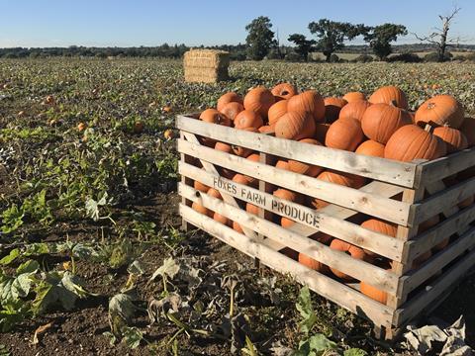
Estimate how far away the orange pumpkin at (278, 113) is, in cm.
458.6
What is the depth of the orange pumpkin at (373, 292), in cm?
337.2
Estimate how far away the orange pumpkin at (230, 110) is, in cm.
496.5
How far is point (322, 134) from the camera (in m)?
4.148
